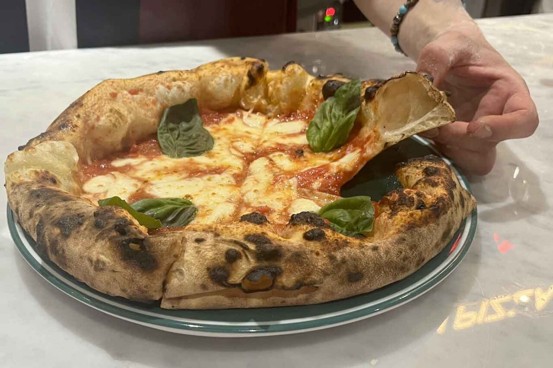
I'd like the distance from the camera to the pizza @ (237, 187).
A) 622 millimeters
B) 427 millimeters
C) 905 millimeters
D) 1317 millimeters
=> A)
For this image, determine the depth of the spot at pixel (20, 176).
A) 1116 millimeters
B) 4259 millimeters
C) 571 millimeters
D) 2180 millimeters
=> C)
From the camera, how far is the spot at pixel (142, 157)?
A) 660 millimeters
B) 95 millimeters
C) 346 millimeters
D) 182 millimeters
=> A)
